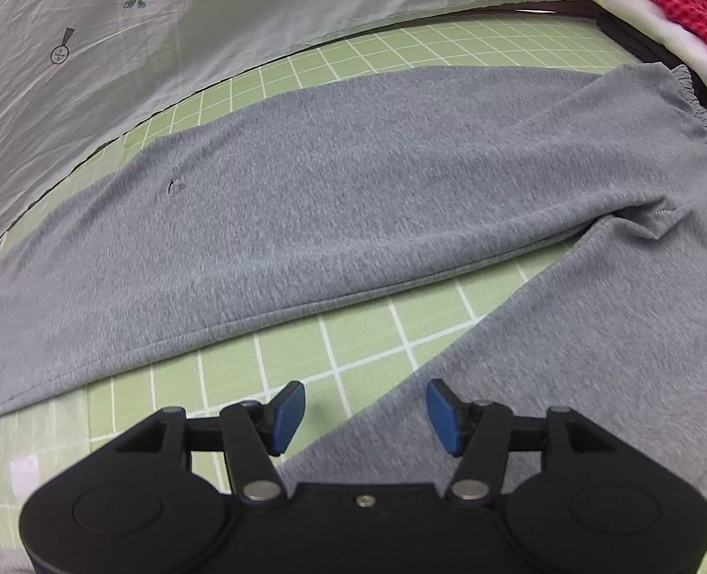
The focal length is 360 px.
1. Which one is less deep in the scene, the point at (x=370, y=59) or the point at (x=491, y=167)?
the point at (x=491, y=167)
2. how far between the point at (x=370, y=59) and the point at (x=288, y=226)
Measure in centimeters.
approximately 25 centimetres
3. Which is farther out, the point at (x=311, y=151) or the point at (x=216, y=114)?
the point at (x=216, y=114)
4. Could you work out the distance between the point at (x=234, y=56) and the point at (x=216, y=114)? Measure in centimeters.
approximately 12 centimetres
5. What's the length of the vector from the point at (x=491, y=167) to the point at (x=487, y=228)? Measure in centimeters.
approximately 6 centimetres
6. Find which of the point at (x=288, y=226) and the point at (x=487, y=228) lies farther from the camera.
the point at (x=288, y=226)
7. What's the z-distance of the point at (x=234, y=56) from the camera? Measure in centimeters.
approximately 37 centimetres
